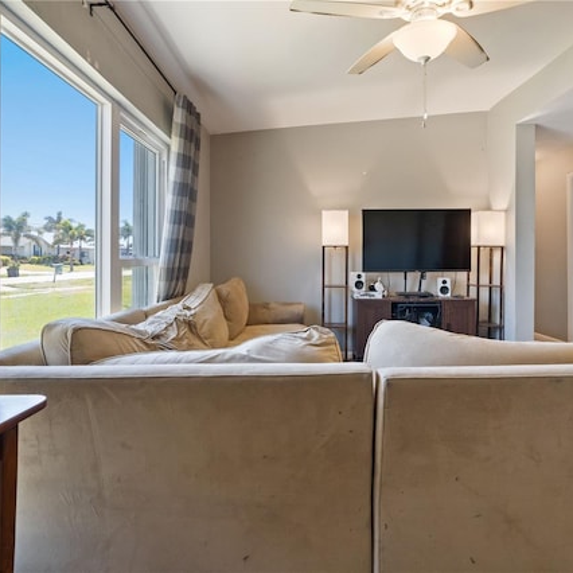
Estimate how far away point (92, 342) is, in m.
1.134
